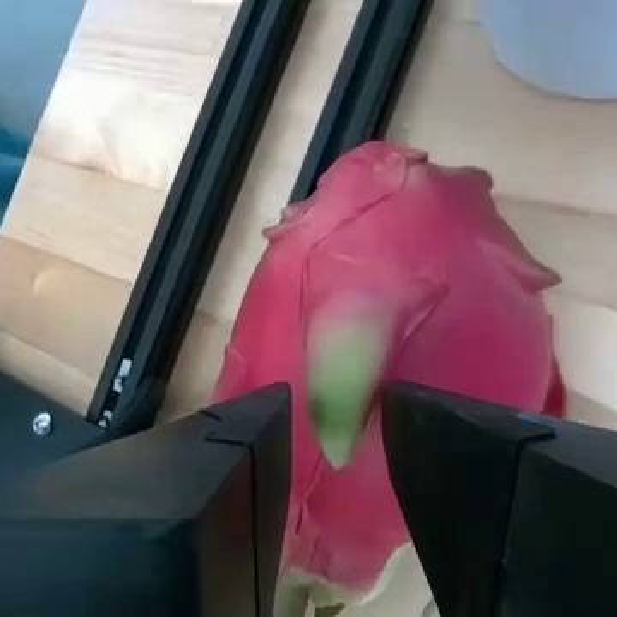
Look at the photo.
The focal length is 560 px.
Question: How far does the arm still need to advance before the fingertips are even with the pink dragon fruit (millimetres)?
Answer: 15 mm.

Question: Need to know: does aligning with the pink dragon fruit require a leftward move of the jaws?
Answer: No.

